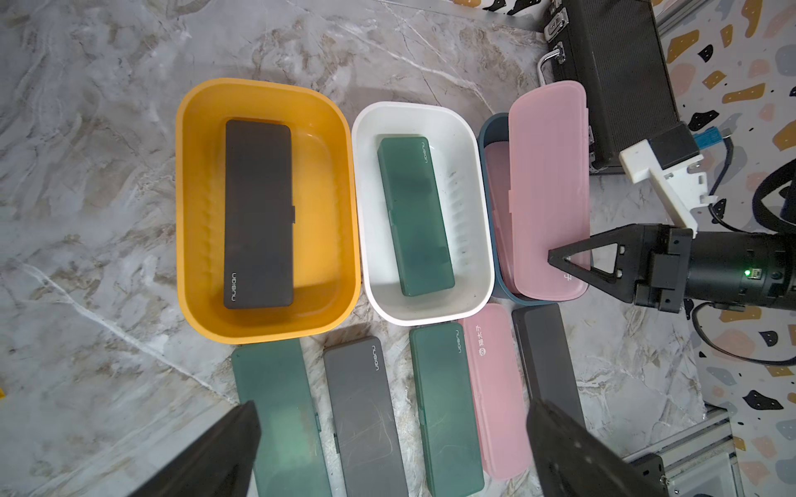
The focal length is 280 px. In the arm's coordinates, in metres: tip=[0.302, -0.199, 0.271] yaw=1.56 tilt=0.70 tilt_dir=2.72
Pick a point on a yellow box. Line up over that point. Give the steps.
Yellow box: at (185, 207)
Spot straight below the gripper: (326, 337)
Error right in the image ~ -0.136 m
Error up in the image ~ 0.121 m
Image right, in the arm's axes = (cos(yaw), sin(yaw)) = (cos(1.56), sin(1.56)) = (0.011, 1.000)
Image up, in the arm's axes = (-sin(yaw), cos(yaw)) = (-1.000, 0.011)
Move = error right * image right + error up * image up = -0.136 * (0.011, 1.000) + 0.121 * (-1.000, 0.011) = (-0.122, -0.135) m
Goal = tip + move = (0.302, -0.199) + (-0.122, -0.135) = (0.180, -0.334) m
Distance to move = sqrt((-0.122)**2 + (-0.135)**2) = 0.182 m
Lined up before moving (within 0.02 m)? 0.182 >= 0.02, so no
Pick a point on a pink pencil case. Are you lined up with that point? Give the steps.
Pink pencil case: at (546, 184)
Spot straight below the gripper: (326, 337)
Error right in the image ~ 0.216 m
Error up in the image ~ 0.156 m
Image right, in the arm's axes = (cos(yaw), sin(yaw)) = (cos(1.56), sin(1.56)) = (0.011, 1.000)
Image up, in the arm's axes = (-sin(yaw), cos(yaw)) = (-1.000, 0.011)
Move = error right * image right + error up * image up = 0.216 * (0.011, 1.000) + 0.156 * (-1.000, 0.011) = (-0.154, 0.218) m
Goal = tip + move = (0.302, -0.199) + (-0.154, 0.218) = (0.148, 0.019) m
Distance to move = sqrt((-0.154)**2 + 0.218**2) = 0.267 m
Lined up (within 0.02 m)? 0.267 >= 0.02, so no
